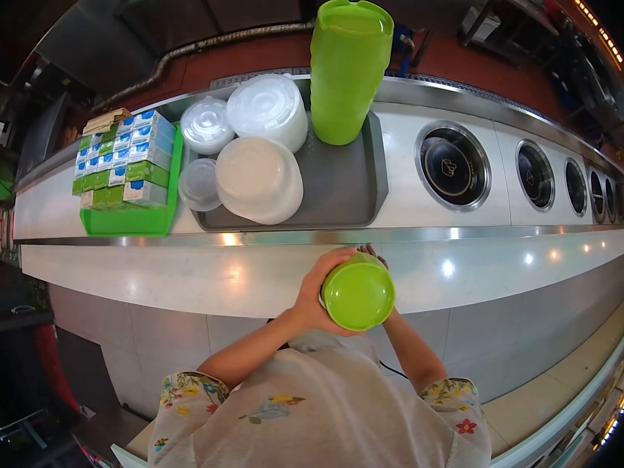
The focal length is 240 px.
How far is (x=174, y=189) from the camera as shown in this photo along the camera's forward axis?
472mm

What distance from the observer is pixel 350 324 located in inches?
11.70

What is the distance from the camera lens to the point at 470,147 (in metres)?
0.512

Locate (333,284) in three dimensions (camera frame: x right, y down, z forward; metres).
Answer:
(0.028, 0.064, 0.301)

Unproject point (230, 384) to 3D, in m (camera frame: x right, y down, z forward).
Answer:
(-0.139, 0.262, 0.339)

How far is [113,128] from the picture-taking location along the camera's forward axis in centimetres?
40.6

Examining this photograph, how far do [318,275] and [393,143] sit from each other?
1.180 ft

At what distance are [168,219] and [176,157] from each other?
0.148 metres

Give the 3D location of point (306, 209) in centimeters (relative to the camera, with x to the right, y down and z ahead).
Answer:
(-1.2, -5.2, 50.1)

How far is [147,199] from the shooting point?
41.6cm

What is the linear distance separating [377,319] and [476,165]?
531 millimetres

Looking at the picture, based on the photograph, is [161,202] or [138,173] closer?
[138,173]

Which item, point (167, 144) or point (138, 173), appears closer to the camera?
point (138, 173)

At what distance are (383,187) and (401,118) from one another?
7.78 inches

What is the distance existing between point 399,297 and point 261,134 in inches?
20.04

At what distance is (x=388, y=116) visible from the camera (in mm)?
500

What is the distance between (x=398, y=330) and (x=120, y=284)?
2.975ft

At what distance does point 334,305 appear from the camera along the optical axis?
0.300 metres

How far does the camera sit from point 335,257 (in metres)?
0.320

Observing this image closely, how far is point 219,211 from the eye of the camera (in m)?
0.501
